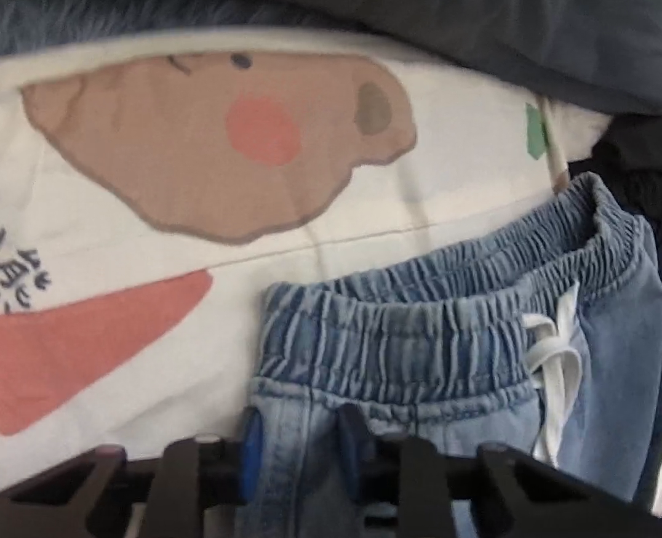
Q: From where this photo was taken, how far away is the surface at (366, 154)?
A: 8.9 inches
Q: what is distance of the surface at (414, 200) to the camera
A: 9.3 inches
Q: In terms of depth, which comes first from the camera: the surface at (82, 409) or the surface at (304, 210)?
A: the surface at (82, 409)
